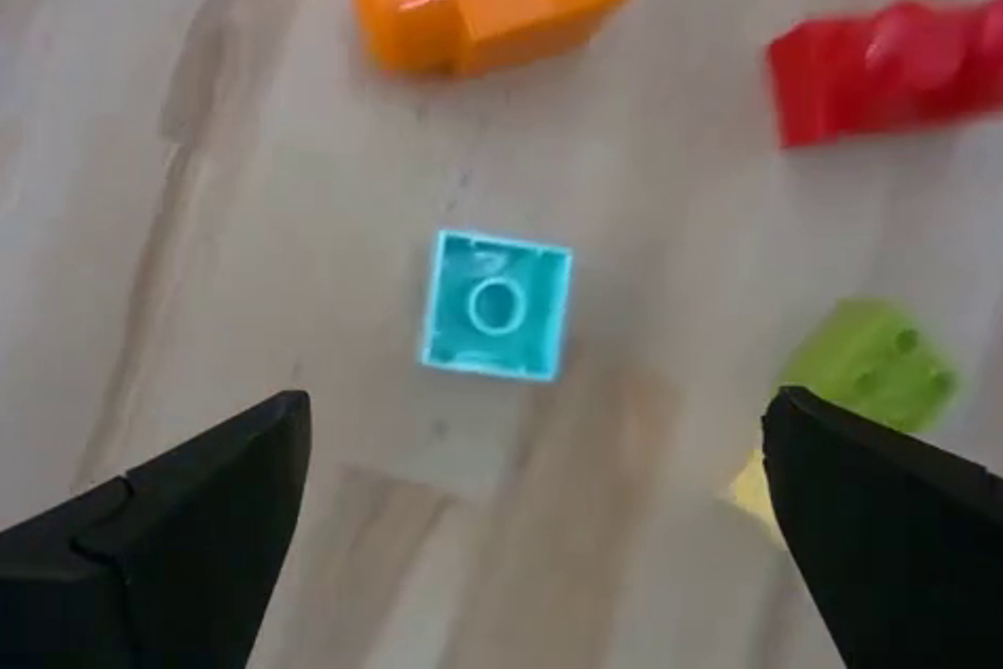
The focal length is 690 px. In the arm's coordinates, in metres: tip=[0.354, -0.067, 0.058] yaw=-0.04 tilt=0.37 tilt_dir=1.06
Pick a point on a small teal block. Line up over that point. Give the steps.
Small teal block: pixel (499, 307)
Spot straight below the gripper: (480, 374)
Error right in the picture ≈ 0.005 m
Error up in the picture ≈ 0.016 m
Picture right, in the arm's axes = (cos(yaw), sin(yaw)) = (cos(-0.04), sin(-0.04)) = (0.999, -0.040)
Picture up, in the arm's axes = (-sin(yaw), cos(yaw)) = (0.040, 0.999)
Move = error right × picture right + error up × picture up = 0.005 × (0.999, -0.040) + 0.016 × (0.040, 0.999) = (0.006, 0.016) m
New position = tip + move = (0.354, -0.067) + (0.006, 0.016) = (0.360, -0.051) m
Length of the move = √(0.006² + 0.016²) = 0.017 m
Already lined up (within 0.02 m)? 0.017 < 0.02, so yes
